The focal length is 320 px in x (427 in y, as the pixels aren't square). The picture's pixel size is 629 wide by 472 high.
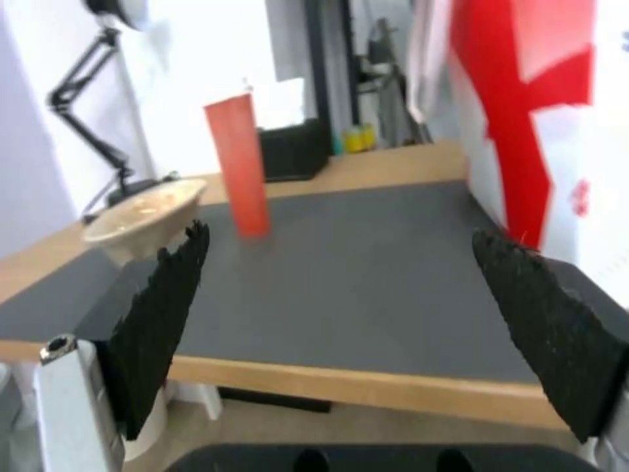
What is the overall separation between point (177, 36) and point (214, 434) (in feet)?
3.596

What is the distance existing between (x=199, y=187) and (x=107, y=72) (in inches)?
27.97

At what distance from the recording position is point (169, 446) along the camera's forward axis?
1.246 metres

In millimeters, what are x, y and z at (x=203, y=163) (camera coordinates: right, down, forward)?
(-380, -184, 1074)

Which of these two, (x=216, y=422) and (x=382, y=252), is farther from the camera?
(x=216, y=422)

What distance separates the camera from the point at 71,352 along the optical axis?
6.5 centimetres

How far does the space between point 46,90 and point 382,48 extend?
84.34 inches

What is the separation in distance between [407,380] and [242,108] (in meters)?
0.369

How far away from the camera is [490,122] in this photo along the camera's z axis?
314mm

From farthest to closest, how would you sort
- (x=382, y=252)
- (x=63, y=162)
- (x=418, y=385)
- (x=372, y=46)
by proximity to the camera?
(x=372, y=46) → (x=63, y=162) → (x=382, y=252) → (x=418, y=385)

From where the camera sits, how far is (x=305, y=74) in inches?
43.25

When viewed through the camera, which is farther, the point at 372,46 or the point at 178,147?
the point at 372,46

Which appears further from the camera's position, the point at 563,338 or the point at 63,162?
the point at 63,162

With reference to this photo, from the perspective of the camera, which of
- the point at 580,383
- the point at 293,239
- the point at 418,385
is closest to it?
the point at 580,383

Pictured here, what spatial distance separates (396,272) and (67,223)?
135.8cm

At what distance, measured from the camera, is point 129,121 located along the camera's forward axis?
1.070 meters

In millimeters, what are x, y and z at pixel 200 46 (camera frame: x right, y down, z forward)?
(-346, -429, 952)

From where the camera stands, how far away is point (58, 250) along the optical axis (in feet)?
2.216

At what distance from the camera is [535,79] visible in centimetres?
25.5

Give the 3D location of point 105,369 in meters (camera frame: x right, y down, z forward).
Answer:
(-0.047, 0.022, 0.070)

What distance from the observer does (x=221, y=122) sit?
0.472 metres

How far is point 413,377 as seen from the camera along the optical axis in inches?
9.94

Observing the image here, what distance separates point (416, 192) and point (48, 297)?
0.625 m
